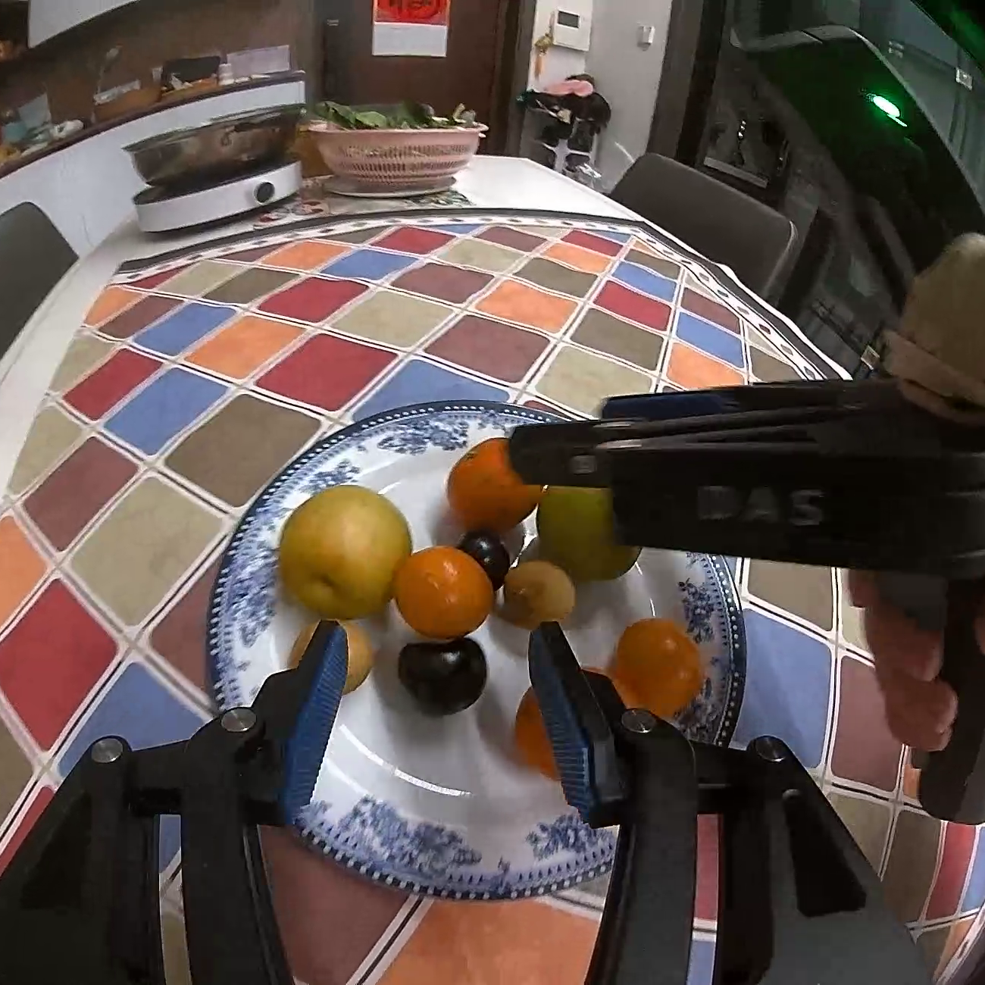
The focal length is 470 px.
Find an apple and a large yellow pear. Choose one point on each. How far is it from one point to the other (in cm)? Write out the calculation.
Apple: pixel (576, 535), depth ≈ 16.6 cm
Large yellow pear: pixel (343, 550), depth ≈ 14.7 cm
Difference across the image ≈ 8.1 cm
Depth difference = 16.6 − 14.7 = 1.9 cm
Distance = √(difference across the image² + depth difference²) = √(8.1² + 1.9²) = 8.3 cm
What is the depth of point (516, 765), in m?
0.144
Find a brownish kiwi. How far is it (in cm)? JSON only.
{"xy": [539, 593], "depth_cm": 16.2}
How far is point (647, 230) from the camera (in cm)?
54.1
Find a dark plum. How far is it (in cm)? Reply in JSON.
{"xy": [442, 675], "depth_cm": 14.2}
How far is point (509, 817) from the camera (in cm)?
13.0
